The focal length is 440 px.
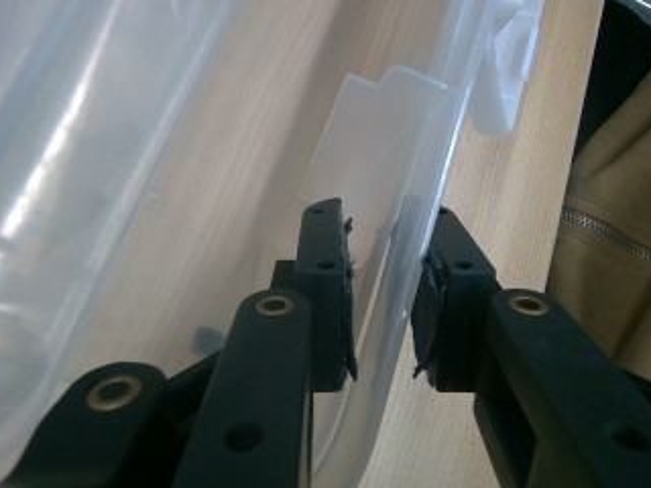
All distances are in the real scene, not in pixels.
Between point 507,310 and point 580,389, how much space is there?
15 millimetres

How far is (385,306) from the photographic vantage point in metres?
0.079

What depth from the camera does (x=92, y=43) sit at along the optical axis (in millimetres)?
178

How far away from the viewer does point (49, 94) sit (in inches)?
6.76

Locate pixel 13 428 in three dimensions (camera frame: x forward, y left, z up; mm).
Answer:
(152, 105, -62)

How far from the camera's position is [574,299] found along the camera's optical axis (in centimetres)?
24.2

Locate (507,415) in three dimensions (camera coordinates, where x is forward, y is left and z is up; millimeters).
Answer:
(63, -26, -25)

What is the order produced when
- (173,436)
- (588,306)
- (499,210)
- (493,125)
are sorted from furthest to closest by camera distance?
1. (588,306)
2. (499,210)
3. (493,125)
4. (173,436)

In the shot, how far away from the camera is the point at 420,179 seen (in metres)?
0.082

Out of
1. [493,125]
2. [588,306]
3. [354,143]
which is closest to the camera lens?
[354,143]

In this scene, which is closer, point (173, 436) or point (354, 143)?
point (173, 436)

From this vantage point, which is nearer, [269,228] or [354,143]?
[354,143]

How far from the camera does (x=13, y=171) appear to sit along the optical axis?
0.165 m

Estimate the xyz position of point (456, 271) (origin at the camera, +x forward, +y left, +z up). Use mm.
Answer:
(66, -20, -4)

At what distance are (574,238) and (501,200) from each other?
0.084m

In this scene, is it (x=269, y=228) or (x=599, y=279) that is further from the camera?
(x=599, y=279)

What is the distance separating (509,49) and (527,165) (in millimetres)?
75

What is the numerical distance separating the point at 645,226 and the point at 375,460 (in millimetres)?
199

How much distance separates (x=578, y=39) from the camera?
220mm

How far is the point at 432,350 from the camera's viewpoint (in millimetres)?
73

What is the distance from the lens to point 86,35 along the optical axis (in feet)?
0.584

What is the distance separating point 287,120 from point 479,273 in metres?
0.139

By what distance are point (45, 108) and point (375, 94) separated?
0.481 ft
